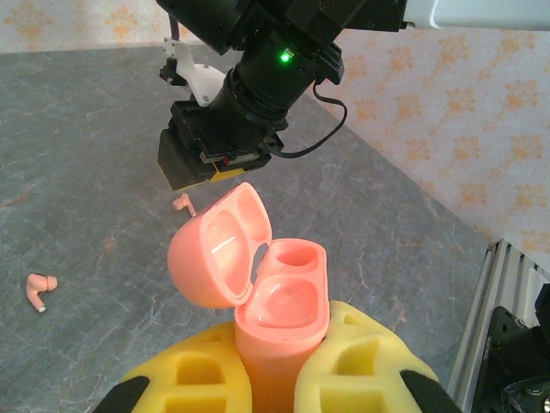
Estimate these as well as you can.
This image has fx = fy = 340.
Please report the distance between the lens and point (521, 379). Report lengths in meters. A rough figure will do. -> Approximately 0.41 meters.
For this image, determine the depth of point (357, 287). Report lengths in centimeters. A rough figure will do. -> Approximately 44 centimeters.
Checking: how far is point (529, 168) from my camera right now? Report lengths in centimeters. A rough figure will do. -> Approximately 61 centimeters.
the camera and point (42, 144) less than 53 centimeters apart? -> Yes.
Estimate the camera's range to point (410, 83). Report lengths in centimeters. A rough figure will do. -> Approximately 68 centimeters.
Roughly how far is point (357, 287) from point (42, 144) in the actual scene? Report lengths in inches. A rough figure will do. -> Approximately 16 inches.
